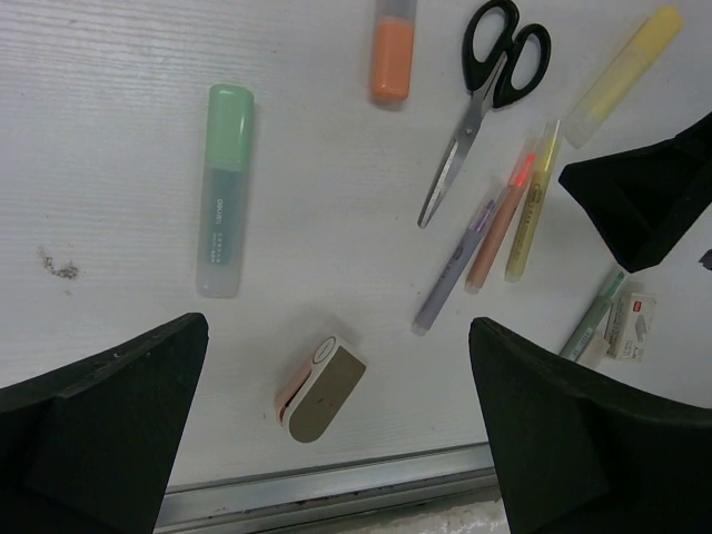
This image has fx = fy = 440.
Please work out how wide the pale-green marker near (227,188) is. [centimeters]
2.4 centimeters
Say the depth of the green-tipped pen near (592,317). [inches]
13.6 inches
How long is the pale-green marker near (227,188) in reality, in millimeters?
119 millimeters
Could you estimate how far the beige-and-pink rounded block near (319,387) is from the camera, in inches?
10.0 inches
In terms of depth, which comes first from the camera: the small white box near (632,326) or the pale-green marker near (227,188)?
the pale-green marker
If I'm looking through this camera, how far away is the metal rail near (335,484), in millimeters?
312 millimeters
